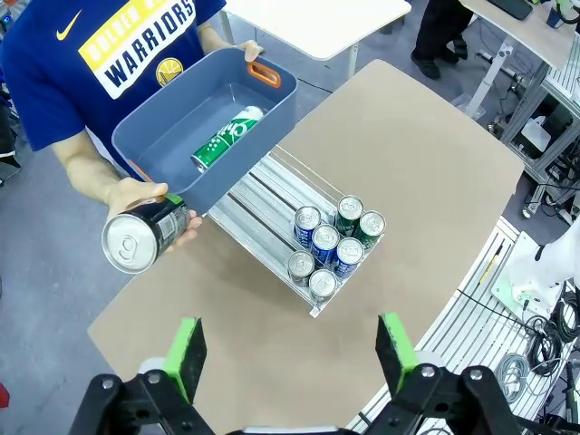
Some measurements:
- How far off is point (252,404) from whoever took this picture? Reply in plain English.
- The depth is 0.63 m.
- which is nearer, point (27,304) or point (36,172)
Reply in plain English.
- It's point (27,304).
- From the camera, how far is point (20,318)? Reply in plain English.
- About 1.51 m.
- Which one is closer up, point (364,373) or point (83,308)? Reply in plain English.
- The closer one is point (364,373).
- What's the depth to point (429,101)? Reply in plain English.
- Close to 0.89 m.
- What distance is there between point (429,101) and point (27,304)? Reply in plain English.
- About 2.39 m apart.
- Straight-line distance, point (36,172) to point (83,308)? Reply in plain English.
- Somewhere around 1.20 m.
